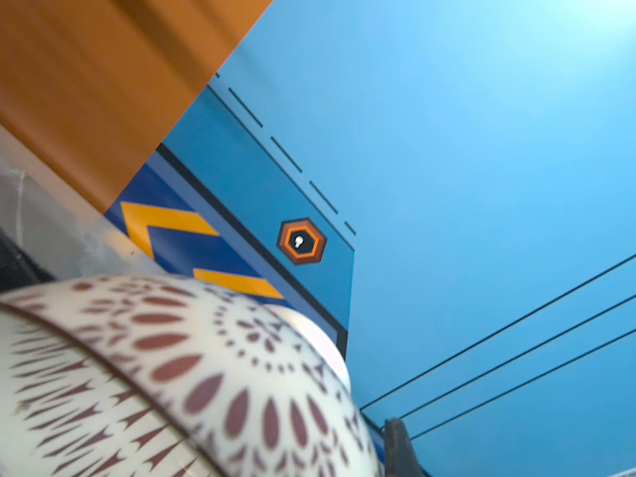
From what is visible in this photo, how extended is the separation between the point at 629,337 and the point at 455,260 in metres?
0.185

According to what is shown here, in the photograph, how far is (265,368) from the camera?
64 millimetres

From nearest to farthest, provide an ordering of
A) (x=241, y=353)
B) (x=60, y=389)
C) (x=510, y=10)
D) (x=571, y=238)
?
(x=241, y=353) < (x=60, y=389) < (x=510, y=10) < (x=571, y=238)

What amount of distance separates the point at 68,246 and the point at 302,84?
0.701 feet

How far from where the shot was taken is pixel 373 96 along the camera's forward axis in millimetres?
257

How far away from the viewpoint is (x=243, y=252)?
34.5 centimetres

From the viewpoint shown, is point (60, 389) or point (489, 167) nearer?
point (60, 389)

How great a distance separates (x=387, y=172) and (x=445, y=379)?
0.223 metres

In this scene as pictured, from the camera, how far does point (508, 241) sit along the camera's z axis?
0.904 ft

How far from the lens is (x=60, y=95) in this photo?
320 mm

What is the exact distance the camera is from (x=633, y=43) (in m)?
0.200

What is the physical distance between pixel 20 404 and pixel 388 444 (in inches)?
3.97

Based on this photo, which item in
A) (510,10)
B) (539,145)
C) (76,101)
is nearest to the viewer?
(510,10)

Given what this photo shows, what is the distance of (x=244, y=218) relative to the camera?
329mm

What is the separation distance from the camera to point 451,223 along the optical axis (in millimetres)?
282

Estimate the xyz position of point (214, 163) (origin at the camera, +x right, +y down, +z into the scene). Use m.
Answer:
(-0.085, -0.059, 0.313)

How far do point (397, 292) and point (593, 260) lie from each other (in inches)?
6.86

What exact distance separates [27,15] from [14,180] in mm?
115

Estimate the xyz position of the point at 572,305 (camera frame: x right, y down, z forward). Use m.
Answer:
(0.235, 0.058, 0.284)

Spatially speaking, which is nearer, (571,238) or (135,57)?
(571,238)

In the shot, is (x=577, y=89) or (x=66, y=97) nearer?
(x=577, y=89)

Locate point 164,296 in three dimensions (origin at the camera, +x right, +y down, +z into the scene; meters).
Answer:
(-0.030, 0.011, 0.075)

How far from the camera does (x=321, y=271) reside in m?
0.333
